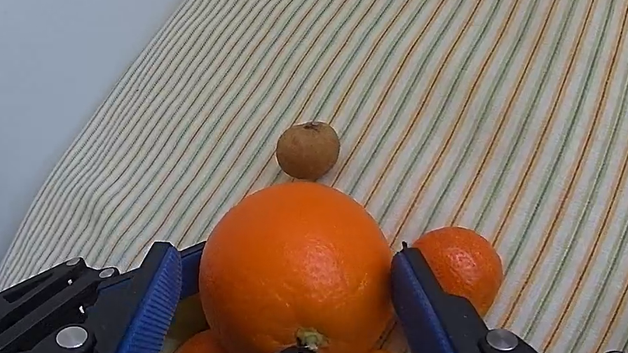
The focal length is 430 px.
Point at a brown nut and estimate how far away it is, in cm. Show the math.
Pixel: (306, 148)
Endpoints: (276, 151), (338, 151)
Size in the image = 338 - 276 = 62 px
True size ≈ 2.6 cm
Depth = focal length × true size / size in the image = 430 × 2.6 / 62 = 18.0 cm
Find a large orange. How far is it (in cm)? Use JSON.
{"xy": [295, 265], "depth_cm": 10.9}
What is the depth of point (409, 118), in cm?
18.1
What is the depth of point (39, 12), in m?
0.246
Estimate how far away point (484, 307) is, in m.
0.116
